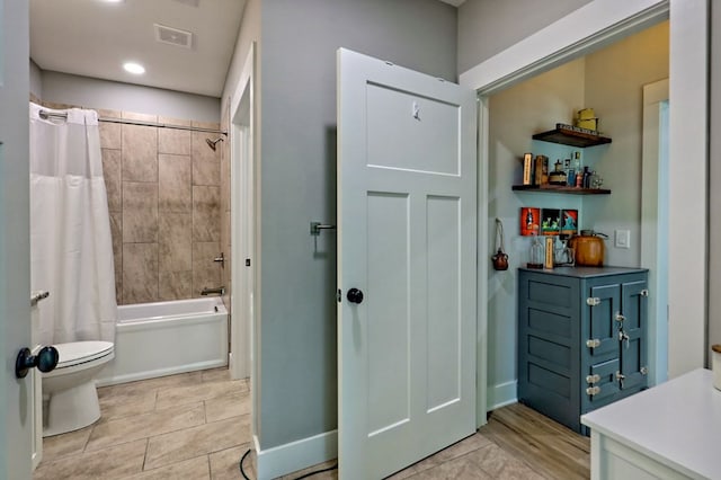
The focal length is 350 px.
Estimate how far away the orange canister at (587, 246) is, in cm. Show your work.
Edges: (569, 246), (605, 246)
Actual span ≈ 26.1 cm
Span in pixels = 605 - 569 = 36 px
Distance = focal length × actual span / span in pixels = 350 × 26.1 / 36 = 253.8 cm
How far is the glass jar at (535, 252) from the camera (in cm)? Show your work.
Edges: (538, 235), (534, 268)
Actual span ≈ 23.4 cm
Span in pixels = √((538 - 534)² + (268 - 235)²) = 33 px
Distance = focal length × actual span / span in pixels = 350 × 23.4 / 33 = 248.2 cm
